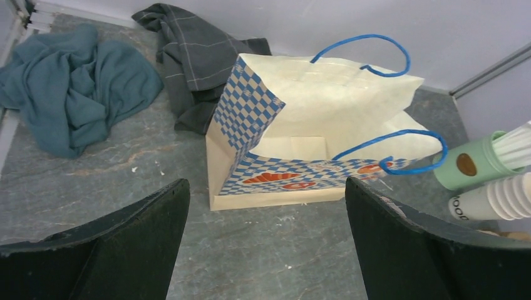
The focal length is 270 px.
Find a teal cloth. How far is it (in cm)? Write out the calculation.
Location: (78, 82)
Edges: (28, 127), (119, 42)
Apparent size = √((119 − 28)² + (127 − 42)²) = 125 px
Actual size ≈ 20.7 cm
Distance = focal length × actual size ÷ apparent size = 270 × 20.7 ÷ 125 = 44.7 cm
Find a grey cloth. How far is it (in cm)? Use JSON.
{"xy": [198, 52], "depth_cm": 53.3}
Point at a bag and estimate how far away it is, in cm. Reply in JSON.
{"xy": [305, 107], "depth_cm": 44.8}
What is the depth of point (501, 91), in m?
0.792
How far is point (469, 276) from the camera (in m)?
0.057
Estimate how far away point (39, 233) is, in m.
0.399
